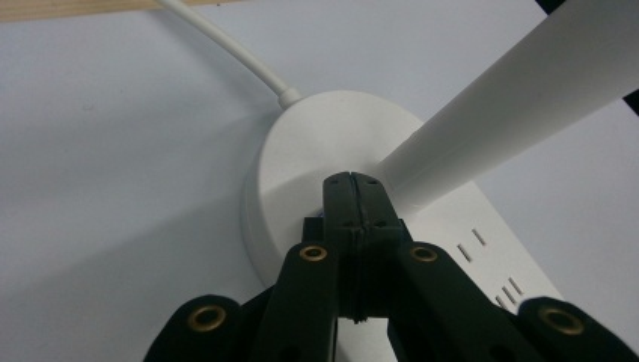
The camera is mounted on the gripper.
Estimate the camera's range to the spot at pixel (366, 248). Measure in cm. 7.4 cm
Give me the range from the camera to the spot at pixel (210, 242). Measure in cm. 12.2 cm
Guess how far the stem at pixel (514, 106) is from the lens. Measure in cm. 7.2 cm
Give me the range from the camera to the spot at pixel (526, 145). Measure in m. 0.076 m
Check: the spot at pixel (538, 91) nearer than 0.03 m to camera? no
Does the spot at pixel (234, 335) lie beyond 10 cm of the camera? no
